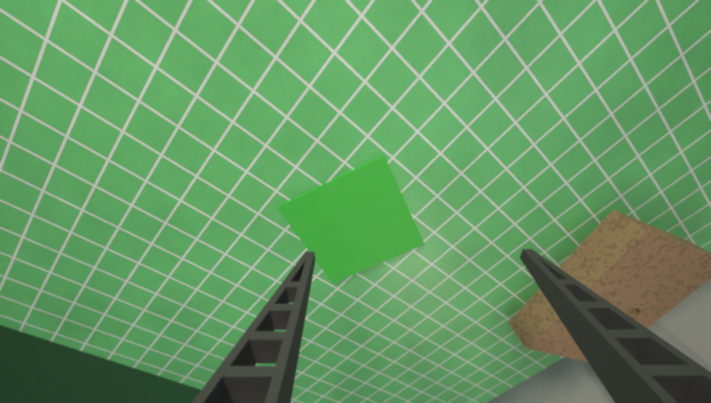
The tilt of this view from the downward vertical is 29 deg.
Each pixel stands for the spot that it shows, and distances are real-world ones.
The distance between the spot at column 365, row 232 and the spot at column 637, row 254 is 19 centimetres.
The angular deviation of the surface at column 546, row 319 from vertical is 1 deg.
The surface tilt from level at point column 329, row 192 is 0 deg.
